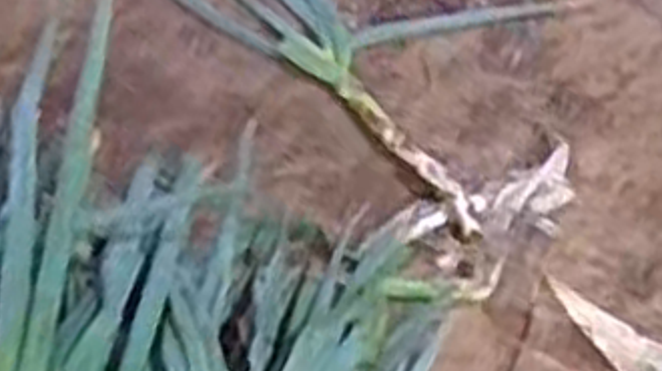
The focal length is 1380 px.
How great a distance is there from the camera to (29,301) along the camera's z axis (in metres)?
0.94

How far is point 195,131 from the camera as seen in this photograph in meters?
1.49

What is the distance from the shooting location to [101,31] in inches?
42.83

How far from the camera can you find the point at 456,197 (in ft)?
4.36

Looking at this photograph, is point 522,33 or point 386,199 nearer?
point 386,199

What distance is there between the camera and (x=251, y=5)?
172.0 cm

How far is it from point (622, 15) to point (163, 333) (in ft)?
2.78

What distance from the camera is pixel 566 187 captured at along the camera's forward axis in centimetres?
138.2

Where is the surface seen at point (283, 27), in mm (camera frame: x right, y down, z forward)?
(-56, -191, 1679)

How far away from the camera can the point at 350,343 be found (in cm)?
108.9

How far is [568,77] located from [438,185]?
312mm

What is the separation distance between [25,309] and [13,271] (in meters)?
0.05

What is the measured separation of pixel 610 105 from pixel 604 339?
0.42 metres

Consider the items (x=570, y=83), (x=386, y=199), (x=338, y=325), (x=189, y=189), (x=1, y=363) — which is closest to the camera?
(x=1, y=363)

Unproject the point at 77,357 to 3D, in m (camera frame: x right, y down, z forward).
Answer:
(-0.173, 0.118, 0.953)

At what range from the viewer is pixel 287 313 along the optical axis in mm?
1177

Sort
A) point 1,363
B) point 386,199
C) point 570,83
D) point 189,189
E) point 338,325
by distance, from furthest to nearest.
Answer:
point 570,83 > point 386,199 > point 189,189 > point 338,325 > point 1,363

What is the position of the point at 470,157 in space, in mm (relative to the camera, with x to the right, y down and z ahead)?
(144, -29, 1420)

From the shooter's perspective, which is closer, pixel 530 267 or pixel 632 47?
pixel 530 267

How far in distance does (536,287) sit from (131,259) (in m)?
0.38

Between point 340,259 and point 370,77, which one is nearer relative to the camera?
point 340,259

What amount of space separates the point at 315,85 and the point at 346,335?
53.3cm

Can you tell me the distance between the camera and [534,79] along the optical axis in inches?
61.75
